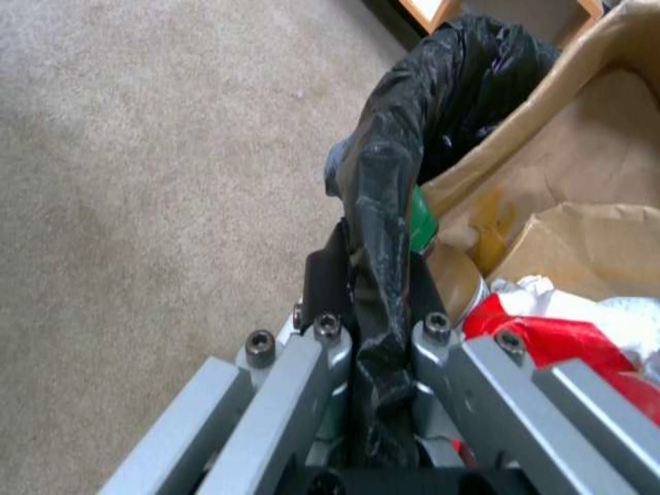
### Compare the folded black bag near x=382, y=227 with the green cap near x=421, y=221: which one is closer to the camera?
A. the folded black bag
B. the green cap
A. the folded black bag

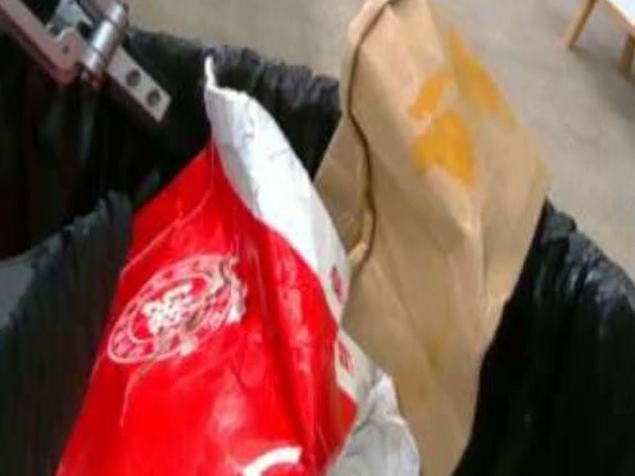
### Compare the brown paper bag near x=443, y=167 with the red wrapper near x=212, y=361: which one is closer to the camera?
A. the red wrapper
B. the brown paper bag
A. the red wrapper

